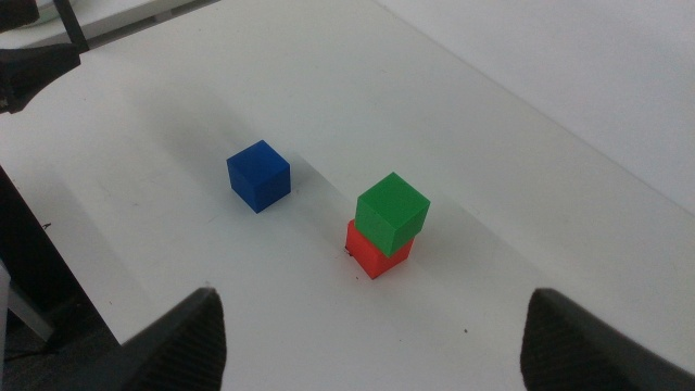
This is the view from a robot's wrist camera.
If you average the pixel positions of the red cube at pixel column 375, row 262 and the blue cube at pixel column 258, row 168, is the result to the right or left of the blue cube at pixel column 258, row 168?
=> Right.
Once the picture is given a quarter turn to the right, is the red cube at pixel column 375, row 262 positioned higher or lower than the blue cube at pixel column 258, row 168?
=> Lower.
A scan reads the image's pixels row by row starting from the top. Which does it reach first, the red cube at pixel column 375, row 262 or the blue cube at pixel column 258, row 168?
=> The blue cube.
